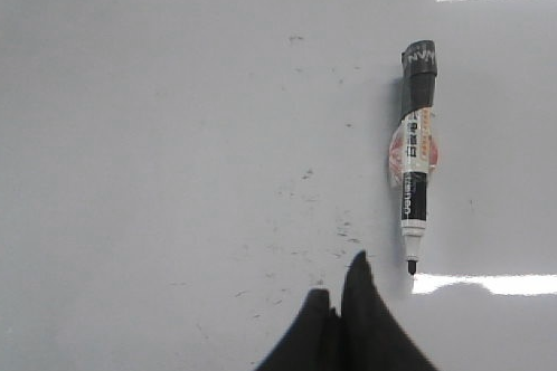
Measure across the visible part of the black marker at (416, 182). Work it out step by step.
True size: about 13.8 cm
Edges: (415, 272), (419, 42)
Size in pixels = sqrt((419 - 415)^2 + (272 - 42)^2) = 230 px
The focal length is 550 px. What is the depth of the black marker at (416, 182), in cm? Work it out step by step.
Depth = focal length * true size / size in pixels = 550 * 13.8 / 230 = 33.0 cm
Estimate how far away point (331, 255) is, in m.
0.340
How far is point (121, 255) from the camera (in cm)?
34.9
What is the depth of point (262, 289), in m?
0.338
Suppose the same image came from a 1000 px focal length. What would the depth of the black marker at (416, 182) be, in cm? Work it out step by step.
Depth = focal length * true size / size in pixels = 1000 * 13.8 / 230 = 60.0 cm
